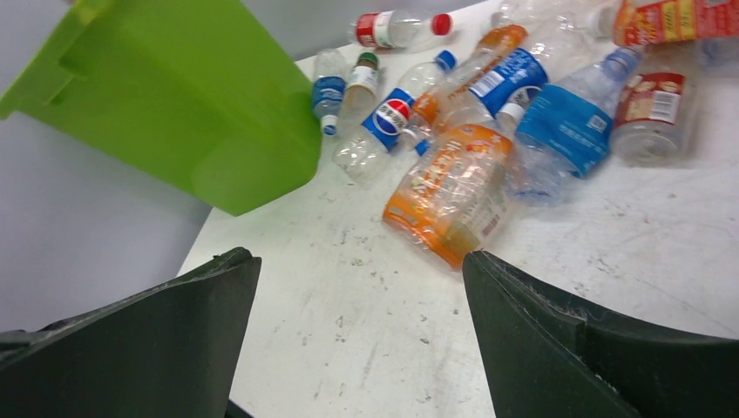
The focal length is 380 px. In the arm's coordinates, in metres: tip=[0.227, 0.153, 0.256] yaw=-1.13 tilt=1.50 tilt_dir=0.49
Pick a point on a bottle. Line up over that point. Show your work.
Bottle: pixel (368, 143)
Where the gripper would land: (538, 370)
Error right in the image ~ -0.145 m
Error up in the image ~ 0.316 m
Image right, in the arm's axes = (cos(yaw), sin(yaw)) = (cos(-1.13), sin(-1.13)) = (0.427, -0.904)
Image up, in the arm's axes = (-sin(yaw), cos(yaw)) = (0.904, 0.427)
Move = error right * image right + error up * image up = -0.145 * (0.427, -0.904) + 0.316 * (0.904, 0.427) = (0.224, 0.266) m
New position = tip + move = (0.227, 0.153) + (0.224, 0.266) = (0.451, 0.419) m
Distance to move = sqrt(0.224**2 + 0.266**2) = 0.348 m
Already lined up (within 0.02 m)? 0.348 >= 0.02, so no
